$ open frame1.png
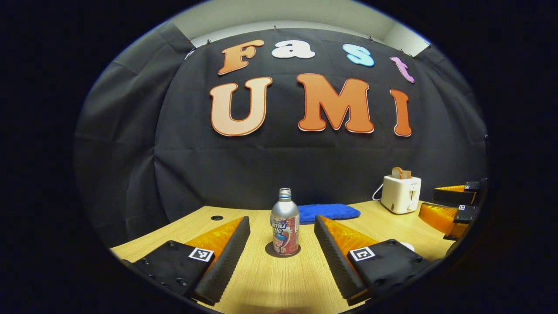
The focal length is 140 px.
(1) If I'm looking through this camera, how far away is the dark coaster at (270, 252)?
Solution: 280 millimeters
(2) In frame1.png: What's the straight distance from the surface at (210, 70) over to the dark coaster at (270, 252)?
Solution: 937 millimeters
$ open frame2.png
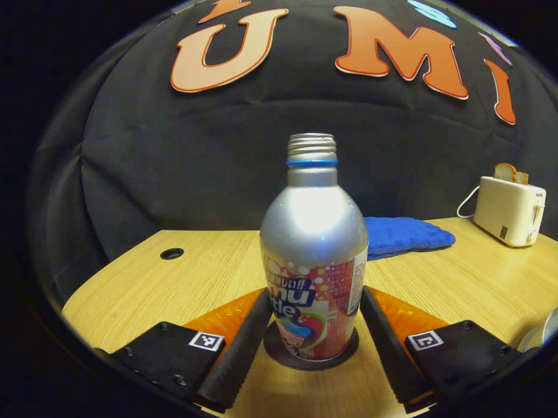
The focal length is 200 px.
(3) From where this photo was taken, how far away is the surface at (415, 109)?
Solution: 284 millimeters
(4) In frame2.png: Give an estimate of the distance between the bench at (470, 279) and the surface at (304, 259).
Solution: 290 millimeters
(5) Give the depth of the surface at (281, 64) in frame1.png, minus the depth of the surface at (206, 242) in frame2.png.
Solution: 138 millimeters
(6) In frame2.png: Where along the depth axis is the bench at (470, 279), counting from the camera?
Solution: 159 millimeters
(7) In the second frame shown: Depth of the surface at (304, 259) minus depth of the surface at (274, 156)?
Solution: -282 millimeters
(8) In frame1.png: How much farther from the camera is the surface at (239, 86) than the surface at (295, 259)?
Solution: 296 millimeters
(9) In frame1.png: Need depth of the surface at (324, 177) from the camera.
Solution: 572 millimeters
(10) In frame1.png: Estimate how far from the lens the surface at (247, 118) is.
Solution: 543 millimeters
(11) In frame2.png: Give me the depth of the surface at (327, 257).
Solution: 81 millimeters
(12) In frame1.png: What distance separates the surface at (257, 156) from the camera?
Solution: 559 millimeters
